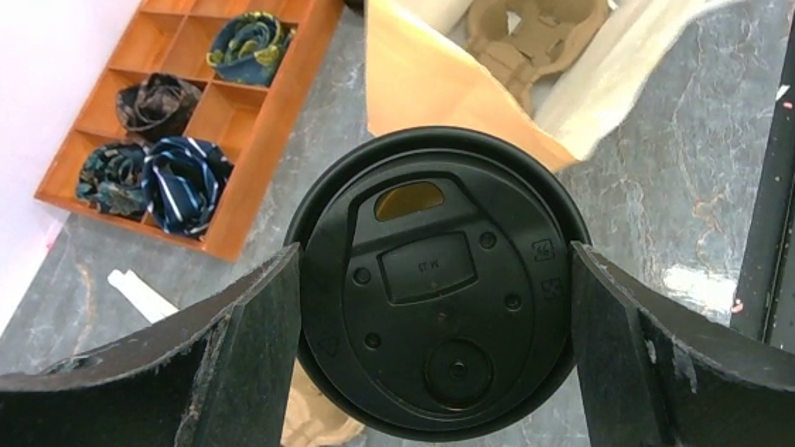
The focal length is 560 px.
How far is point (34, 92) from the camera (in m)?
0.610
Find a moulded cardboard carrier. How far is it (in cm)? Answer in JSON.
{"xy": [535, 26], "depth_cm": 47.7}
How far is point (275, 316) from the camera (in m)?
0.118
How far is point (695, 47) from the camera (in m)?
0.494
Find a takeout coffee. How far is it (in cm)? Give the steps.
Pixel: (436, 289)
Edge pixels: (413, 437), (450, 129)
Span in pixels = sqrt((450 - 413)**2 + (437 - 129)**2) = 310 px
True span ~ 8.3 cm
Depth = focal length * true span / span in pixels = 560 * 8.3 / 310 = 15.0 cm
